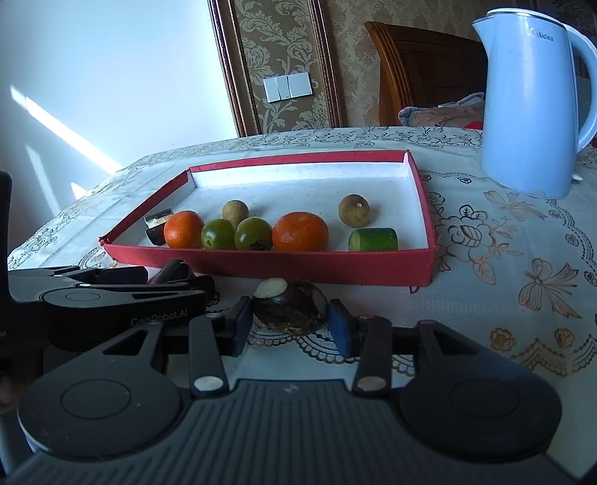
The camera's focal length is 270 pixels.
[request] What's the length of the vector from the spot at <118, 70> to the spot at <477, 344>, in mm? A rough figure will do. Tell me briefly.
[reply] About 1105 mm.
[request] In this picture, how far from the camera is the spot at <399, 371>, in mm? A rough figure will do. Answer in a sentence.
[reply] I'd estimate 130 mm.
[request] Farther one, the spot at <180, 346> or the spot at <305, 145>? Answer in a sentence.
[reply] The more distant is the spot at <305, 145>.
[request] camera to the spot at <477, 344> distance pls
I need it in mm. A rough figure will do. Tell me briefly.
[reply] Roughly 64 mm.
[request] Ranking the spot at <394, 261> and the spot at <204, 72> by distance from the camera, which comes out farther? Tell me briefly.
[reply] Looks like the spot at <204, 72>.
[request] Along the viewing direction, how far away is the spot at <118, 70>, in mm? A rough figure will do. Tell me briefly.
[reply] Approximately 709 mm.
